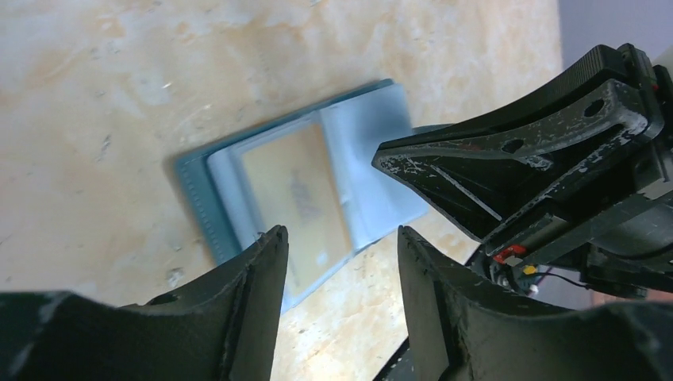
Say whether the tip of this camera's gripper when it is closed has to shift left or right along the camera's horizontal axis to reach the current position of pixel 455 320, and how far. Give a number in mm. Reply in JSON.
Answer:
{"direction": "right", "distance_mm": 25}

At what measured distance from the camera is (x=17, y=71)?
11.9 cm

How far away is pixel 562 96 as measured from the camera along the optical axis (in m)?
0.148

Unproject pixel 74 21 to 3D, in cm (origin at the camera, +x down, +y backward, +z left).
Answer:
(-6.4, -12.8, 10.1)

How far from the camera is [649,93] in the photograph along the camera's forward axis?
0.418 ft

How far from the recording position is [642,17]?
488 millimetres

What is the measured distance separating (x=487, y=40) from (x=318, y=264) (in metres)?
0.295

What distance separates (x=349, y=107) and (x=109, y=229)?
0.462 ft

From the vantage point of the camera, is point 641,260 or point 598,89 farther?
point 641,260

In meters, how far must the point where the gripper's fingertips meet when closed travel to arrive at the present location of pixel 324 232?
0.056

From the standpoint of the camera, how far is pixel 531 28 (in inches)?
16.74

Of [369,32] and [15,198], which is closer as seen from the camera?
[15,198]

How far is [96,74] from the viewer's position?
0.439ft

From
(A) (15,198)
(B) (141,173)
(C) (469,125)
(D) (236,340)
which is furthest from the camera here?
(C) (469,125)

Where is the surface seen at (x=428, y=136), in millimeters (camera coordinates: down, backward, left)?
(-30, -187, -47)

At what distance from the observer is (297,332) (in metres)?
0.211

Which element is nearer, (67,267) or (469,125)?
(67,267)

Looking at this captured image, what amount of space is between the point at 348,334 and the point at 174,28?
8.35 inches

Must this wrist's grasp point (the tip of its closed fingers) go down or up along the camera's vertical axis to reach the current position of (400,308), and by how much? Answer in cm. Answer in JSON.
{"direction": "down", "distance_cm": 7.8}

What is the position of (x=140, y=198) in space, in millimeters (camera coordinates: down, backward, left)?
(4, -147, 87)

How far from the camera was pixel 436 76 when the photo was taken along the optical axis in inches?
11.48

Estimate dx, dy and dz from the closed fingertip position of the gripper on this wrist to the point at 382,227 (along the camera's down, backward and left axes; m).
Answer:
(0.007, -0.094, -0.028)

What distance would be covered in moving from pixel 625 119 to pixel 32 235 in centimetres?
21.8

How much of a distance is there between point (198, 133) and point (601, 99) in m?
0.170

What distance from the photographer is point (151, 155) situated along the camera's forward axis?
0.149 meters

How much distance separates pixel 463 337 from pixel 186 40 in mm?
162

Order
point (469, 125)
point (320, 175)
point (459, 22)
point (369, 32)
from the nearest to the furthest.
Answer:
point (469, 125), point (320, 175), point (369, 32), point (459, 22)
